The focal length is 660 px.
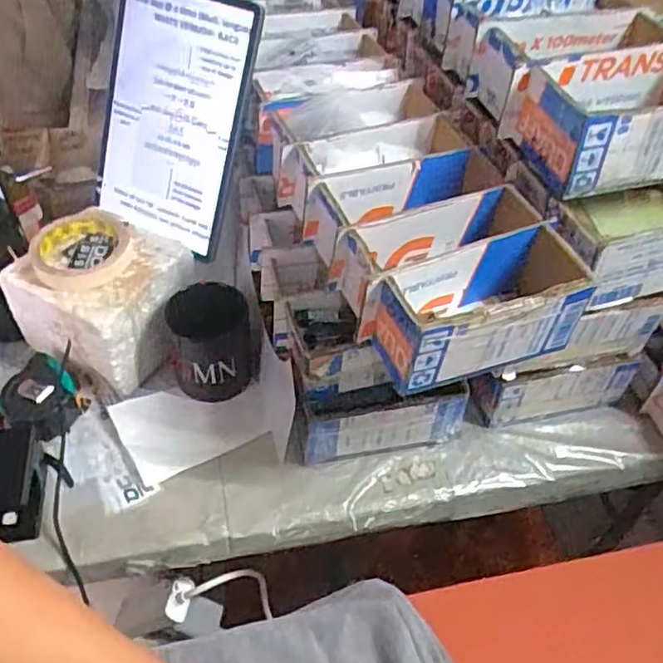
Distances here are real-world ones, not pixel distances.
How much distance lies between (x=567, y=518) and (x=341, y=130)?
1.725ft

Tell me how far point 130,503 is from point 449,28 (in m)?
0.555

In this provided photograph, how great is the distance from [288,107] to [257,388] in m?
0.281

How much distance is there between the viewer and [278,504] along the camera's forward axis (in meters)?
0.611

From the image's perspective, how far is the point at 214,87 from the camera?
0.627 meters

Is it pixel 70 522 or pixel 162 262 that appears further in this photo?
pixel 162 262

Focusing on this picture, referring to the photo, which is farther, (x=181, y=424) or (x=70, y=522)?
(x=181, y=424)

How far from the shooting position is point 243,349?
648 millimetres

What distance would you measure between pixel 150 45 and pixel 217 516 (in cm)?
46.7

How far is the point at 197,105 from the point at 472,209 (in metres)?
0.289

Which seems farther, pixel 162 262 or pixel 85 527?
pixel 162 262

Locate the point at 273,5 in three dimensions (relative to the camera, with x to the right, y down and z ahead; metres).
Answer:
(-0.069, -0.392, 0.798)

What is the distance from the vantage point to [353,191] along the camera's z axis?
0.571 meters

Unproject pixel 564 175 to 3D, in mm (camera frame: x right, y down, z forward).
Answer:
(193, -129, 548)

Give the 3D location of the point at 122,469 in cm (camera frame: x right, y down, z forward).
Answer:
(-19.7, 13.0, 62.5)

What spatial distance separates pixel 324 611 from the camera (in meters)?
0.423

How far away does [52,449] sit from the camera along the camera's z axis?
643 millimetres

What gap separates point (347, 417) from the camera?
587 mm

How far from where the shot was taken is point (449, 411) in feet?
2.037

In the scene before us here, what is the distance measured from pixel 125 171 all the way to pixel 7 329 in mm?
212

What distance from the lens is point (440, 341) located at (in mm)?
456
